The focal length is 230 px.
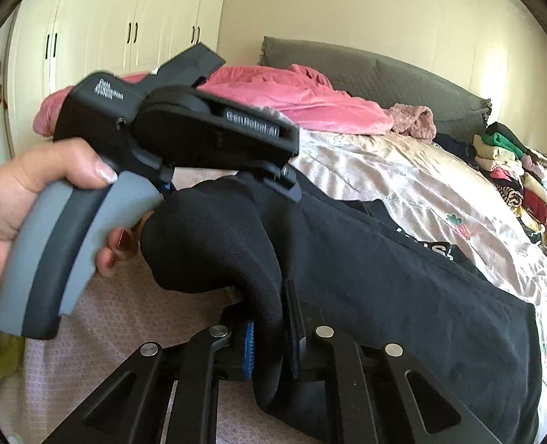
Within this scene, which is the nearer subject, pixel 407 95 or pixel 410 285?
pixel 410 285

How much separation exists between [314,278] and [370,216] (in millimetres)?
130

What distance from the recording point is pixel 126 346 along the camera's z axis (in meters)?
0.103

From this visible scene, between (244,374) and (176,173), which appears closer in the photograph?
(244,374)

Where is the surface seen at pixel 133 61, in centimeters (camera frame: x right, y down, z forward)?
(-123.6, -145.0, 134.4)

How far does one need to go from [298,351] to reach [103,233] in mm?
105

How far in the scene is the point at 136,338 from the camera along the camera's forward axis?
0.360ft

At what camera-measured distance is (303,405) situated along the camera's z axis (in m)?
0.084

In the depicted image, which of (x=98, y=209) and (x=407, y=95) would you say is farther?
(x=407, y=95)

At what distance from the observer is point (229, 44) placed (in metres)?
1.966

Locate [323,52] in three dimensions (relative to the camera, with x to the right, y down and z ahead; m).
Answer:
(0.439, -1.498, 1.556)

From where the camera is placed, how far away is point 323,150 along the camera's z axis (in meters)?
0.406

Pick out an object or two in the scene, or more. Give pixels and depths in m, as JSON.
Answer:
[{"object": "pink blanket", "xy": [292, 96], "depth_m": 0.705}, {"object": "grey headboard", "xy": [403, 78], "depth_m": 1.346}, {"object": "black garment", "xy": [403, 284], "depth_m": 0.154}]

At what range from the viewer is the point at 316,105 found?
0.731 metres

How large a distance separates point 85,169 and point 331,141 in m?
0.537

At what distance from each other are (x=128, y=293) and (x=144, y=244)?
7.2 cm

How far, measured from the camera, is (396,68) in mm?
1346

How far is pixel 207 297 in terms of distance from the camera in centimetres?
14.6
